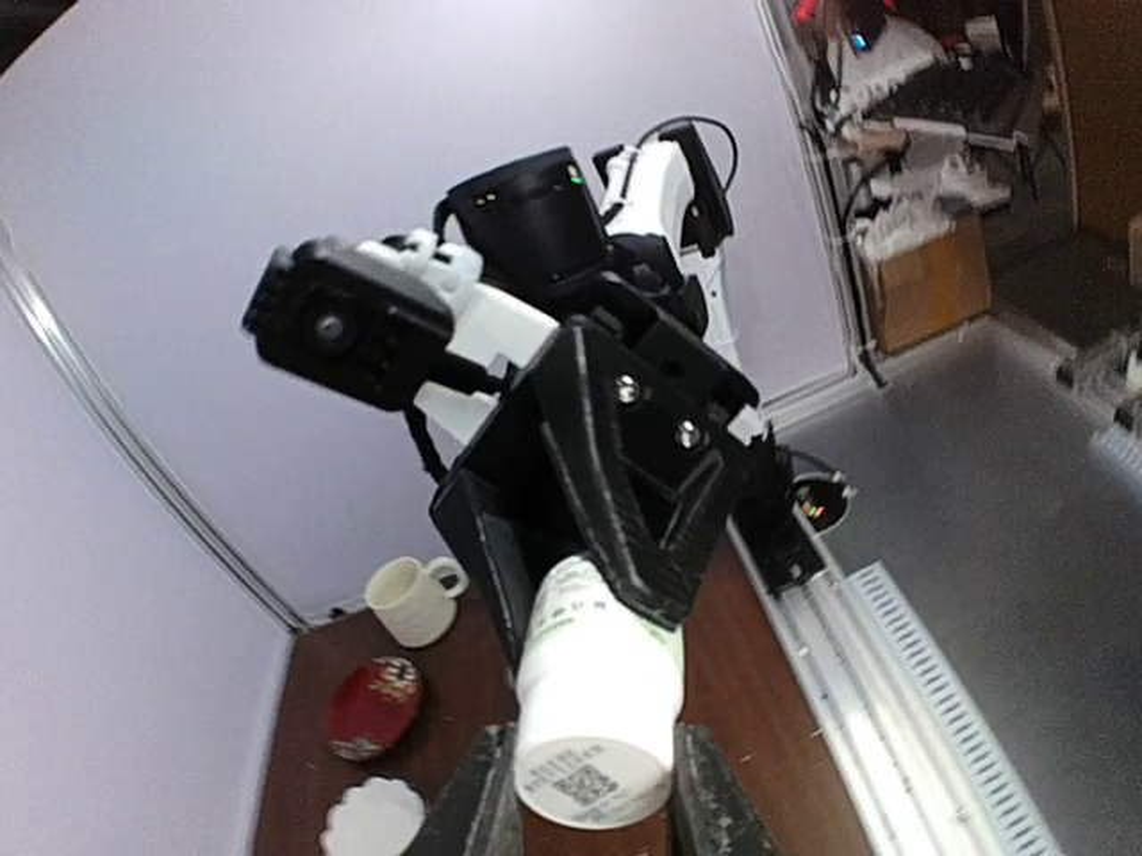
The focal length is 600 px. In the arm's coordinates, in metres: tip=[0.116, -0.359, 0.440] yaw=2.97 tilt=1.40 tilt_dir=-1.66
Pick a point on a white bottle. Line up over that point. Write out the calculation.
White bottle: at (600, 685)
Spot straight below the gripper: (593, 756)
Gap right in the picture ≈ 0.009 m
Gap up in the picture ≈ 0.003 m
Picture right, in the arm's axes = (cos(yaw), sin(yaw)) = (cos(2.97), sin(2.97)) = (-0.985, 0.171)
Picture up, in the arm's axes = (-sin(yaw), cos(yaw)) = (-0.171, -0.985)
Move = gap right × picture right + gap up × picture up = 0.009 × (-0.985, 0.171) + 0.003 × (-0.171, -0.985) = (-0.009, -0.001) m
Target = tip + move = (0.116, -0.359) + (-0.009, -0.001) = (0.107, -0.360) m
Distance to move = √((-0.009)² + (-0.001)²) = 0.009 m
Lined up before the move (within 0.02 m)? 0.009 < 0.02, so yes
